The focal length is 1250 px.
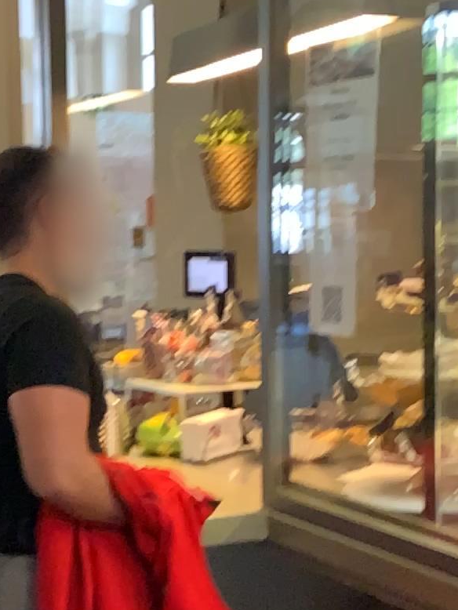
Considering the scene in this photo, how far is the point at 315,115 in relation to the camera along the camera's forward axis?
7.49 ft

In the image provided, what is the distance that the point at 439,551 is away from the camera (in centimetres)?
193

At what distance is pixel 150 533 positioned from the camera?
2.06 m

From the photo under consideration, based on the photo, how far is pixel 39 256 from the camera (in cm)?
228

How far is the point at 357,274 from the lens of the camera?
2.31m

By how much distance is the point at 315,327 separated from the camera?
233 centimetres

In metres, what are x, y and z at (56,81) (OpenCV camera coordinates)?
(-0.46, -0.59, 3.33)

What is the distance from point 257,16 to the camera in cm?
236

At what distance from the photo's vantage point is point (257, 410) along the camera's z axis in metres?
2.56

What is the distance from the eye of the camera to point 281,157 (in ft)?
7.71
